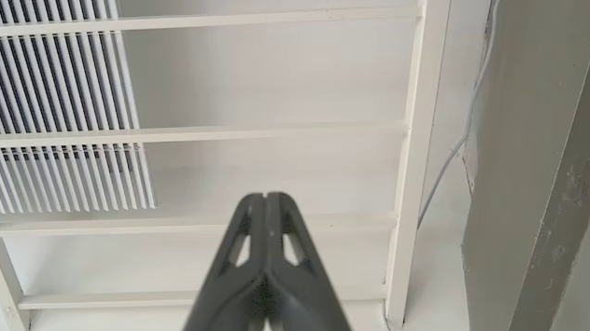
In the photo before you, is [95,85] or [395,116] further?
[395,116]

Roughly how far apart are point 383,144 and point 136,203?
1.821 feet

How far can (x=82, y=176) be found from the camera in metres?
0.875

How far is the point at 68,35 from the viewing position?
0.713m

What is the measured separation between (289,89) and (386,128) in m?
0.285

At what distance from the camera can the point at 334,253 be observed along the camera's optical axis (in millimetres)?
1018

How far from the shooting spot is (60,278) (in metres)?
0.965

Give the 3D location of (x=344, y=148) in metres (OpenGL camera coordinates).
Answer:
(0.110, 0.037, -1.053)

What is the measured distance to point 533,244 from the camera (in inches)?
29.44

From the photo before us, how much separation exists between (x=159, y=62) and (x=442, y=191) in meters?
0.691

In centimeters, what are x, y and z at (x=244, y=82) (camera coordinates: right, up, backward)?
(-11.1, 17.9, -98.5)

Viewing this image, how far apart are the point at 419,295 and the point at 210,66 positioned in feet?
2.193

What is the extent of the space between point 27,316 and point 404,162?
86.8cm

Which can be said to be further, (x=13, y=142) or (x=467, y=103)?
(x=467, y=103)

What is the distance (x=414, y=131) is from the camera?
2.562 feet

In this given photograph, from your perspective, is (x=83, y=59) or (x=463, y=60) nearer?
(x=83, y=59)

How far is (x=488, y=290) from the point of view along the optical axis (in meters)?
0.912

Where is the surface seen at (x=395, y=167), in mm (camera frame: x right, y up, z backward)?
(228, -6, -1074)

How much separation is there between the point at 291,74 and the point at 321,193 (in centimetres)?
28.2

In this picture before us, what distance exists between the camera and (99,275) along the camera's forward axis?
38.33 inches

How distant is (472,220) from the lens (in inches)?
38.86
